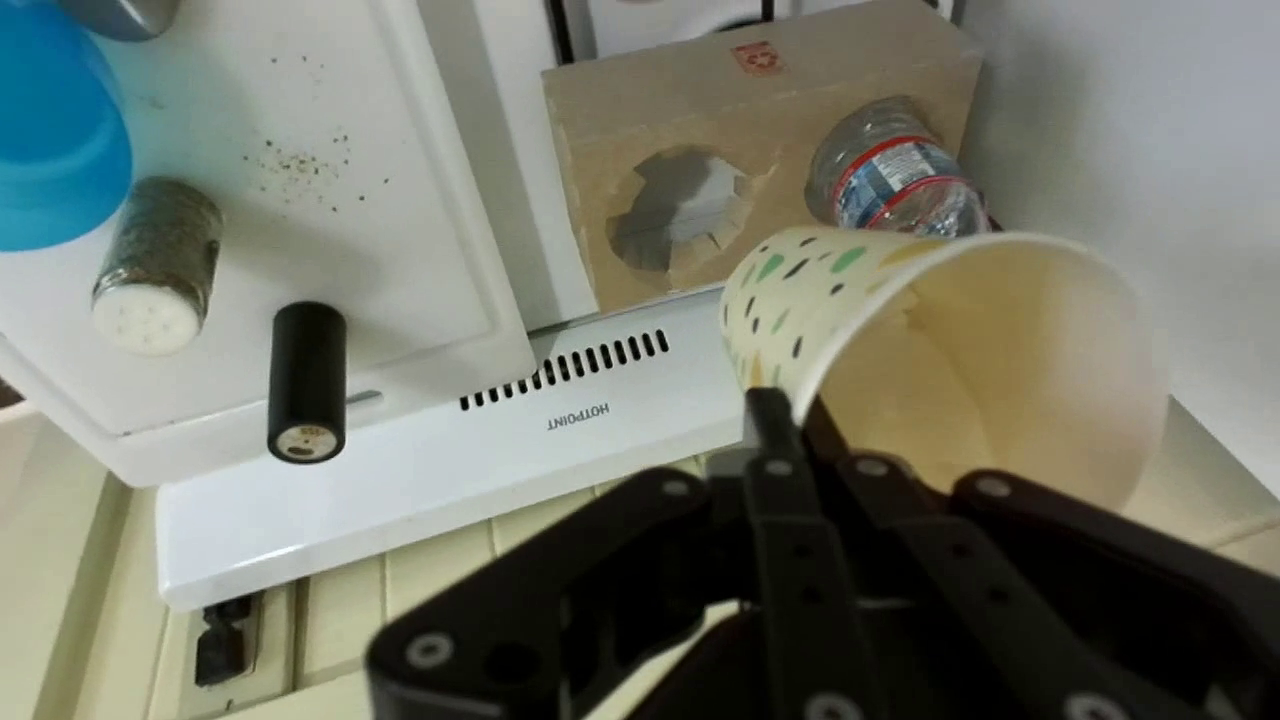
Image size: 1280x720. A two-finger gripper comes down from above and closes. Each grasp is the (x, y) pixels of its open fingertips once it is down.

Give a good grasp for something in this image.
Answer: [[247, 400], [365, 401]]

